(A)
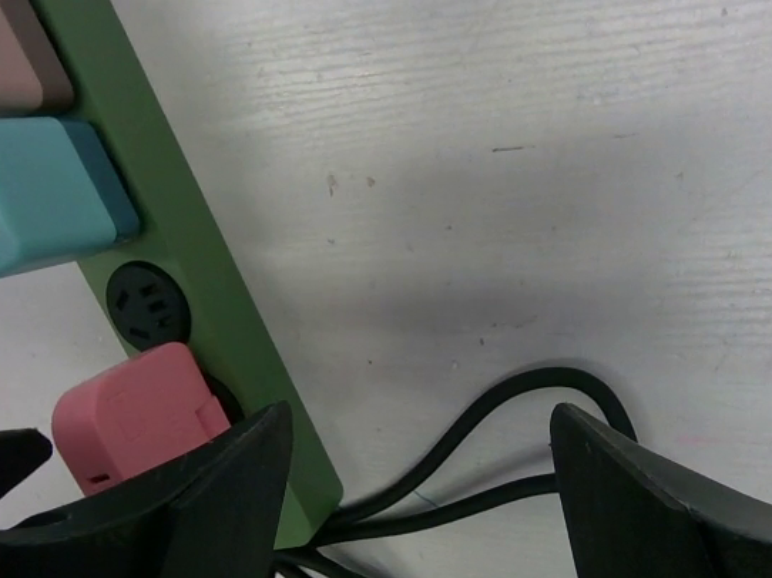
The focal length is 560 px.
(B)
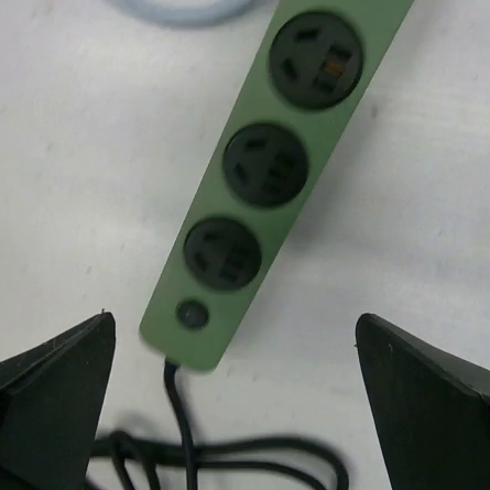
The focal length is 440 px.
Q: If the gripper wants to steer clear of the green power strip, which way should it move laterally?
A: left
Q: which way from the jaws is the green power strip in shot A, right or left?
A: left
